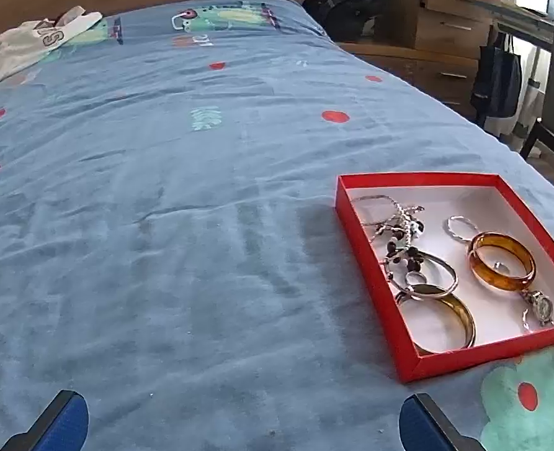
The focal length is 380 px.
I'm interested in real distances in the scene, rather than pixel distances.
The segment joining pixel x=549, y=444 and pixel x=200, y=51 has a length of 108.6 centimetres.
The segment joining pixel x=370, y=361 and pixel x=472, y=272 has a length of 15.3 centimetres.
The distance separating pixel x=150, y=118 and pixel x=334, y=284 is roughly 43.5 centimetres.
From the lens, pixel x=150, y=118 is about 58.1 centimetres away.
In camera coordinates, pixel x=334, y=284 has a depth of 30.1 centimetres.
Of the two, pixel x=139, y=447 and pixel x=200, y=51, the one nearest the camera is pixel x=139, y=447.
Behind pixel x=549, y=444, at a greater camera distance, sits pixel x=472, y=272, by 13.8 centimetres.
